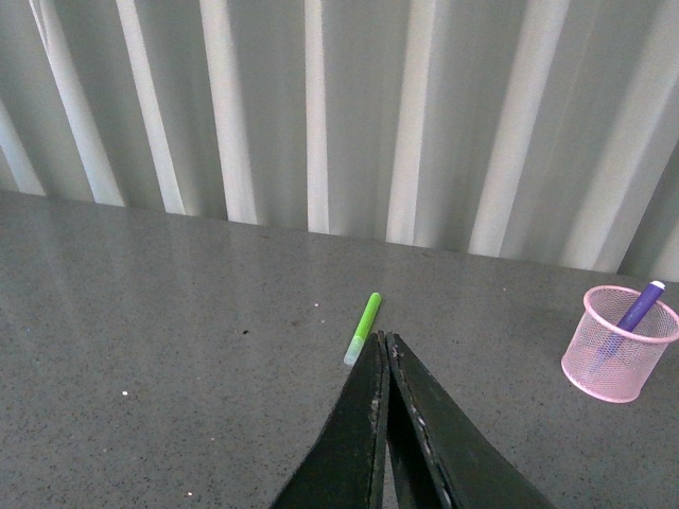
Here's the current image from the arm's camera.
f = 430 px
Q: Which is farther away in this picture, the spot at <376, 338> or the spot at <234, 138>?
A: spot at <234, 138>
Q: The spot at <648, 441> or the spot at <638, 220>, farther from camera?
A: spot at <638, 220>
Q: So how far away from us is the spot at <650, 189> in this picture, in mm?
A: 608
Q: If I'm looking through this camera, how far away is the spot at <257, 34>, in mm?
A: 622
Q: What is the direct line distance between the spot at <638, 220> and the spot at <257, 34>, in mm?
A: 637
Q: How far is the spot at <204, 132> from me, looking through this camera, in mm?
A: 739
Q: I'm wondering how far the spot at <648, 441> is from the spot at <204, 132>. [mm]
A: 749
